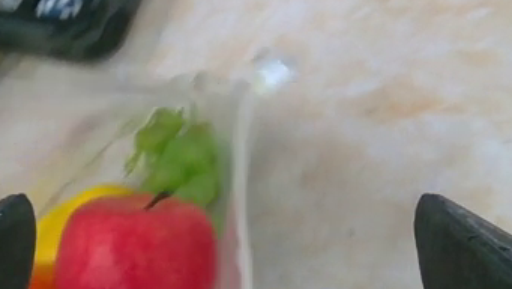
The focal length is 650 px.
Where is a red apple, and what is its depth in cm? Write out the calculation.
Position in the image: (137, 240)
Opposite edges: (56, 276), (215, 276)
Size in the image = 215 - 56 = 159 px
Actual size ≈ 7.2 cm
Distance from the camera = focal length * actual size / size in the image = 650 * 7.2 / 159 = 29.4 cm
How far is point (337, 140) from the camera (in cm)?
42.7
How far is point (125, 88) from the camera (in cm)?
48.9
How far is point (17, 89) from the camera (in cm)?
51.3
